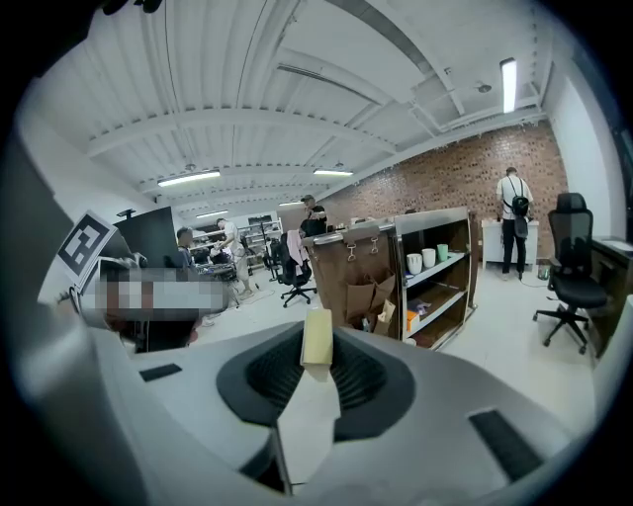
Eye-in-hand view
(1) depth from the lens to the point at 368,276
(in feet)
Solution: Roughly 1.8ft.
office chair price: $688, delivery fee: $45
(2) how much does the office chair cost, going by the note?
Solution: $688
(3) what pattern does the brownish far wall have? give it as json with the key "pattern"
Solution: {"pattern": "brick"}
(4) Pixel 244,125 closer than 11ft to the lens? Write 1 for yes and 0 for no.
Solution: 1
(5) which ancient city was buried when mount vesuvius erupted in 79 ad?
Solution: the roman city of pompeii was buried by the eruption, along with nearby herculaneum.
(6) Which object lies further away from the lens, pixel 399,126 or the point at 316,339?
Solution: My answer is pixel 399,126.
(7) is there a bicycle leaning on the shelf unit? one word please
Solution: no
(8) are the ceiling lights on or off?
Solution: they're on
